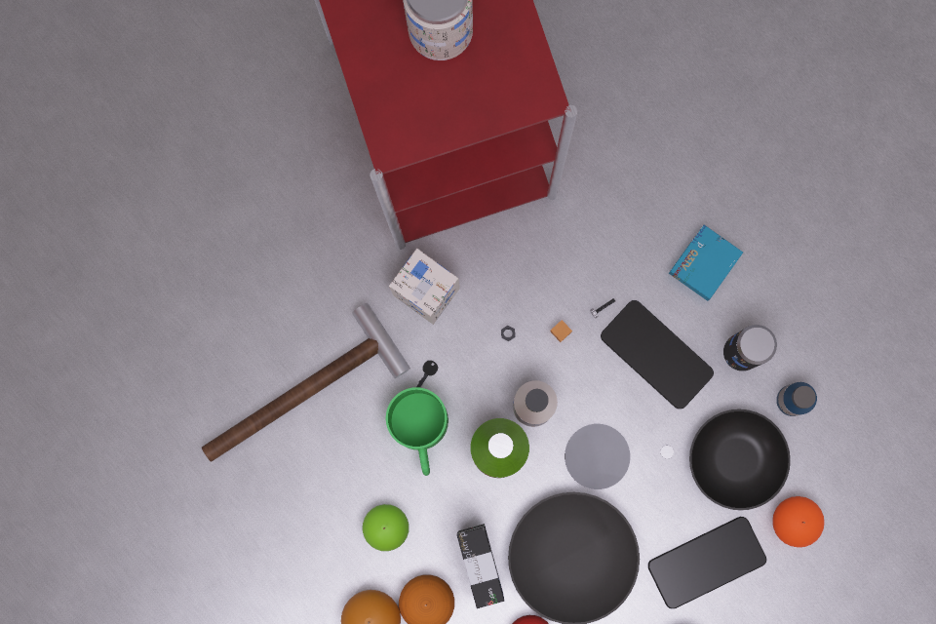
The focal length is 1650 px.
the hammer at pixel (317, 382) camera distance:
2.29 m.
camera range to the bottle at pixel (797, 399):
2.22 m.
estimated depth of the can at pixel (750, 348):
2.18 m.
the box at pixel (424, 286) depth from viewpoint:
2.21 m.
measured depth of point (482, 276):
2.33 m.
depth to point (349, 183):
2.35 m.
